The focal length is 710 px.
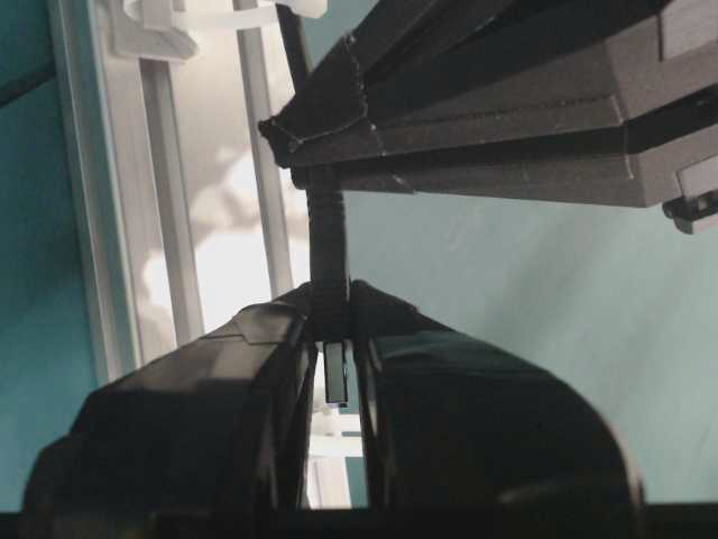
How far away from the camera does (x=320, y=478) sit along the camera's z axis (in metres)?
0.193

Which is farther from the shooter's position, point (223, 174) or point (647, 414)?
point (647, 414)

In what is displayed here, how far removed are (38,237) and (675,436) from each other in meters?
0.314

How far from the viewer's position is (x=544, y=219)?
0.305 metres

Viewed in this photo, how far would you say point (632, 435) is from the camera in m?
0.332

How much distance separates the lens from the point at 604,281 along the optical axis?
0.328 m

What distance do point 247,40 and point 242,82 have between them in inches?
0.48

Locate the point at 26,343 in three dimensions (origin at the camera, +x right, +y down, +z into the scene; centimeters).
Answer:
(-8.0, 2.3, 17.7)

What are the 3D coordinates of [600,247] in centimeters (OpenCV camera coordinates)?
(11.6, -0.2, 32.8)

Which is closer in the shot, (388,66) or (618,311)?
(388,66)

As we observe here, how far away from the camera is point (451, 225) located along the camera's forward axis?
0.270 m

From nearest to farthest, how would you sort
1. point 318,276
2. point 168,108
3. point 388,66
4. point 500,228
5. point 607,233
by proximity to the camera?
point 388,66
point 318,276
point 168,108
point 500,228
point 607,233

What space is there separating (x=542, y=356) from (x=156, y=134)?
0.629 feet

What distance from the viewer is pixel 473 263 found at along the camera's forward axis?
0.905ft

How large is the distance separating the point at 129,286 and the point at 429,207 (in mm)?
129

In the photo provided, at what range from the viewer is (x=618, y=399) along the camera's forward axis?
1.076 ft

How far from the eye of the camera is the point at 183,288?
0.173m

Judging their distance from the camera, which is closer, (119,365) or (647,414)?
(119,365)

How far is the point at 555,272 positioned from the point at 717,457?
0.165m

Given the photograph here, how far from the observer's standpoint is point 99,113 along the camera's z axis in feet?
0.541

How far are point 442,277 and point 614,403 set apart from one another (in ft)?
0.399

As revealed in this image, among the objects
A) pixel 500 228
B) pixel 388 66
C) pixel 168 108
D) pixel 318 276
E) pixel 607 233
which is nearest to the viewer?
pixel 388 66

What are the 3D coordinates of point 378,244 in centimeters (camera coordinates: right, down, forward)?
(1.1, -0.3, 24.7)
